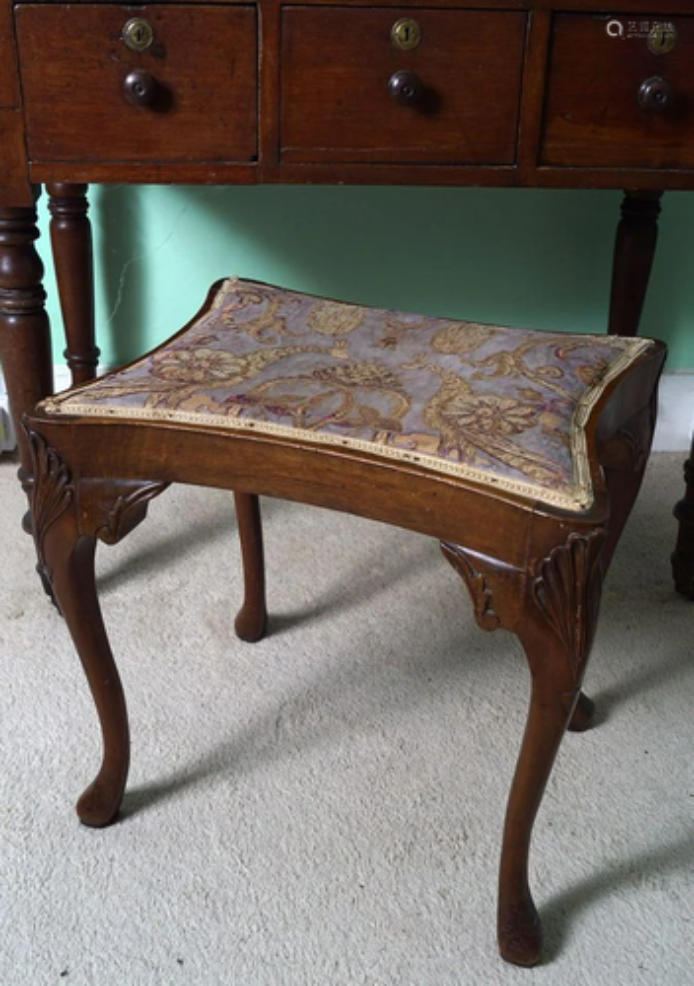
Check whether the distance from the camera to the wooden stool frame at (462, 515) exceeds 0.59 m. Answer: yes
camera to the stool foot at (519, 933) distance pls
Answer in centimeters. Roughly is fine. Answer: Approximately 152 cm.
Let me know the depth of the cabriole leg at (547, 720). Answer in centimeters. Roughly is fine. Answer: Roughly 143 cm from the viewpoint.
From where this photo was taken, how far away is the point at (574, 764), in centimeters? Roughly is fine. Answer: Somewhere near 177 cm.
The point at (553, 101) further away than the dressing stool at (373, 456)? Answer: yes
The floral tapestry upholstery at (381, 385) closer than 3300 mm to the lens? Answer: yes
